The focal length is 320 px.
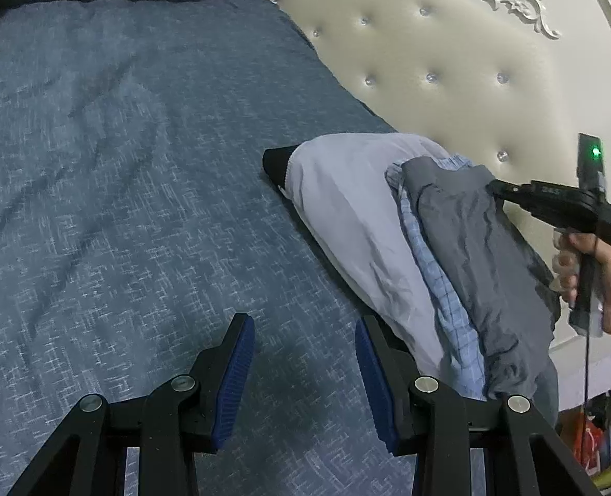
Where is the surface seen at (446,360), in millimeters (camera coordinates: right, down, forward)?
(112, 91, 227)

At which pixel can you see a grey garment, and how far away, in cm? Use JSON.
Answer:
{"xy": [474, 247], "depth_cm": 27.9}

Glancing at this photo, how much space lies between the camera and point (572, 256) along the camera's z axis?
264mm

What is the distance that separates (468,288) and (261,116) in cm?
37.2

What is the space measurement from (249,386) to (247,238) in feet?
0.495

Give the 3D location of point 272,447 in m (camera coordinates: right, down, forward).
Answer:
(-0.027, 0.165, 0.226)

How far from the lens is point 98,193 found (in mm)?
265

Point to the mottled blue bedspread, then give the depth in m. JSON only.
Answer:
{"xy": [95, 175], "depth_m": 0.272}

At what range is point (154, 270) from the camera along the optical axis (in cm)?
26.2

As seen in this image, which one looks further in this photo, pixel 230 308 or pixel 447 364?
pixel 230 308

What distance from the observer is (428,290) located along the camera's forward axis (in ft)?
0.847

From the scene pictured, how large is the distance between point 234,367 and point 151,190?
0.269 meters

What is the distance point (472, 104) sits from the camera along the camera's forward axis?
0.468 metres

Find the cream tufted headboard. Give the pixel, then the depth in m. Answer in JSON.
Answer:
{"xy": [433, 55], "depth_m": 0.479}

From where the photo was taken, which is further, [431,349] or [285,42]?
[285,42]

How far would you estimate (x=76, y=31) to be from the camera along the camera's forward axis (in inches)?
13.42

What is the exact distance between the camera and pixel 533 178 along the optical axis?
43.5 cm

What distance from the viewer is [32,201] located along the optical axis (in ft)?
0.720

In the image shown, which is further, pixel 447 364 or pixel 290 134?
pixel 290 134

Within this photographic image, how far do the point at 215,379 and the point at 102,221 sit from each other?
0.248 m
